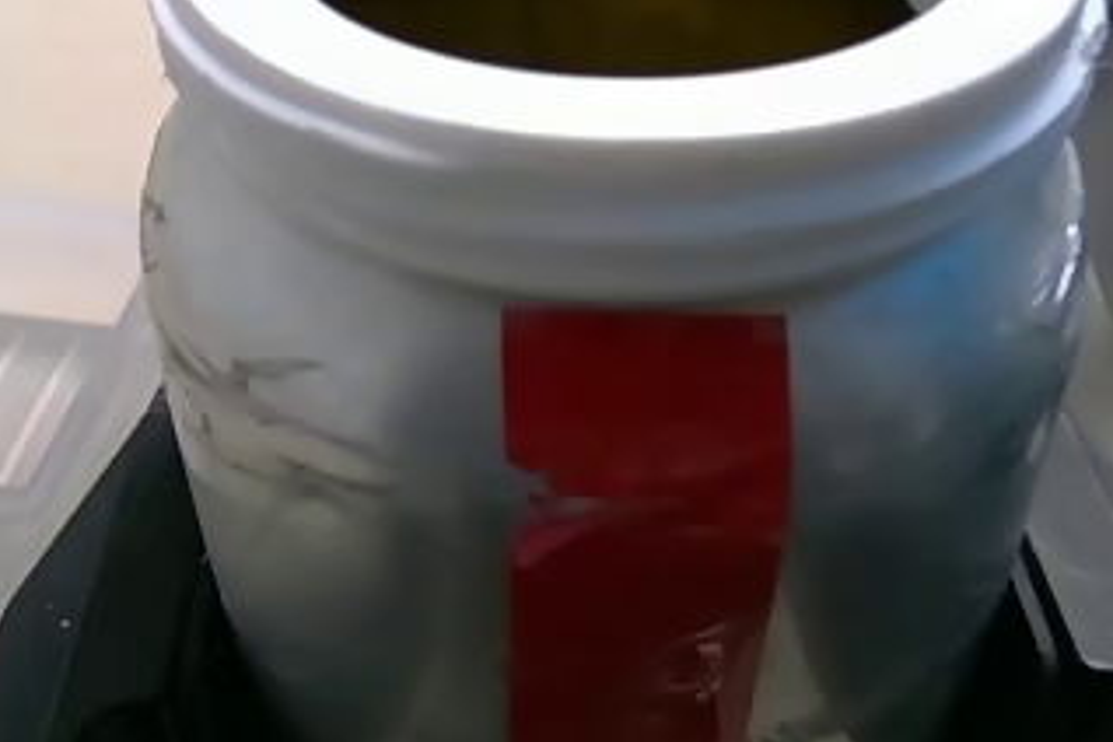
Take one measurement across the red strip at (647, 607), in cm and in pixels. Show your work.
True span ≈ 1.4 cm
Edges: (513, 610), (772, 605)
Span in pixels = √((772 − 513)² + (610 − 605)²) = 259 px
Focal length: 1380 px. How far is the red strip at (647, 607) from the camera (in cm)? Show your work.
Depth = focal length × true span ÷ span in pixels = 1380 × 1.4 ÷ 259 = 7.5 cm
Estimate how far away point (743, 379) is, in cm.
7.0
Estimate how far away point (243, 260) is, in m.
0.077
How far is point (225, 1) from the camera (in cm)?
7.4
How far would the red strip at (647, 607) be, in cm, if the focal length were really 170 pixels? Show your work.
Depth = focal length × true span ÷ span in pixels = 170 × 1.4 ÷ 259 = 0.9 cm
